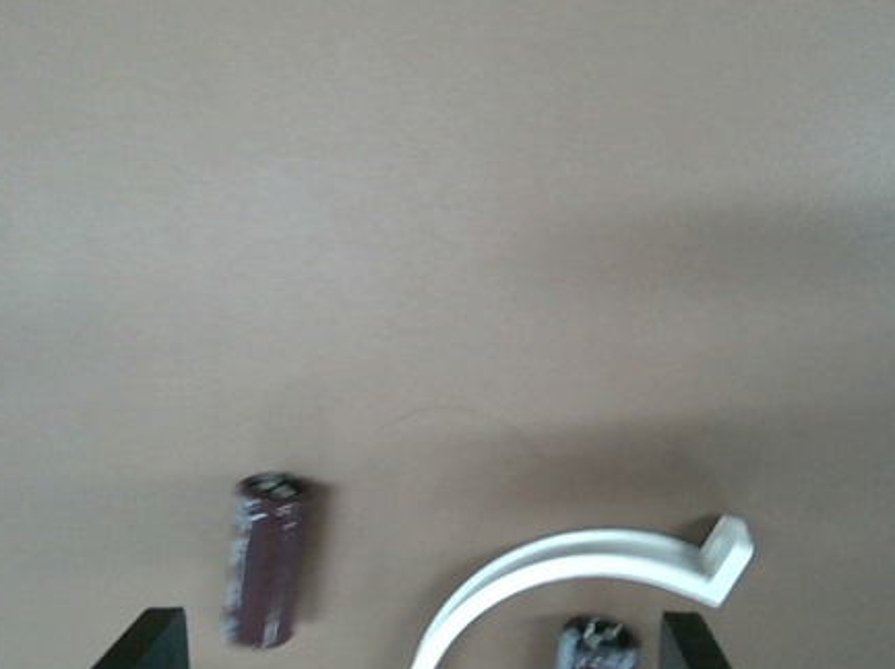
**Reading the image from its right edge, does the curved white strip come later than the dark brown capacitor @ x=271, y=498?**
No.

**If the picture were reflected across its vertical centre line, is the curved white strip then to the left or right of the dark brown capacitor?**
Left.

